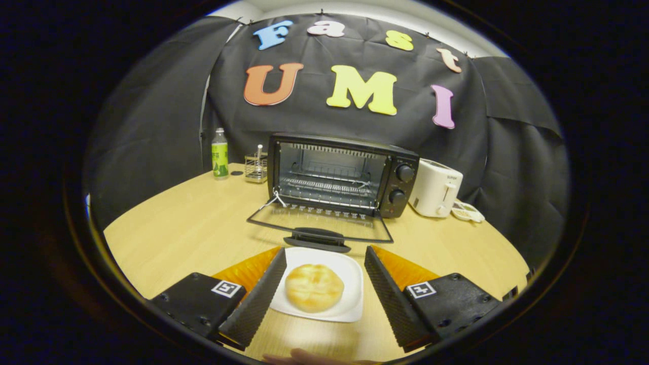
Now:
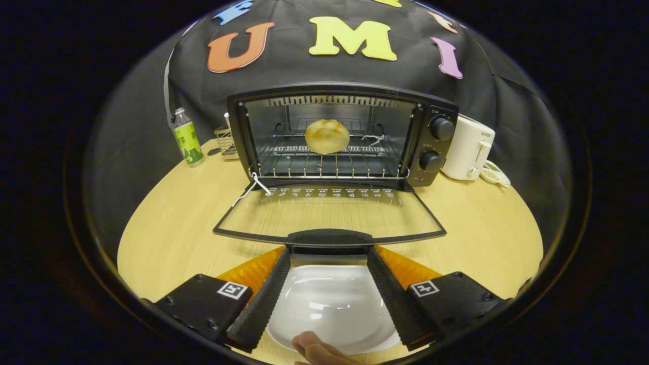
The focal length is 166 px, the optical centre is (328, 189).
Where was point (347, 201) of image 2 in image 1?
[334, 219]
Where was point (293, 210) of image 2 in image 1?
[297, 220]
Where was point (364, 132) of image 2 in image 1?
[356, 178]
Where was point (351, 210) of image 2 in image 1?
[337, 225]
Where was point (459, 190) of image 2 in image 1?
[429, 225]
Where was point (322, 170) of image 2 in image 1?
[321, 198]
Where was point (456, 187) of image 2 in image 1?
[426, 222]
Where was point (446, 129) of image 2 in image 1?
[406, 173]
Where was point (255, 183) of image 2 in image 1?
[276, 198]
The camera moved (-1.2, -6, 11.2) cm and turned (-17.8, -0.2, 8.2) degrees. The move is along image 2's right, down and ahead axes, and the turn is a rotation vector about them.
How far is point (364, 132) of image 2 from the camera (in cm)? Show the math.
In image 1: (356, 178)
Lens distortion: too large to triangulate
Estimated depth ≈ 38.3 cm
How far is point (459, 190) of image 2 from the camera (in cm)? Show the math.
In image 1: (429, 225)
Lens distortion: too large to triangulate
Estimated depth ≈ 29.4 cm
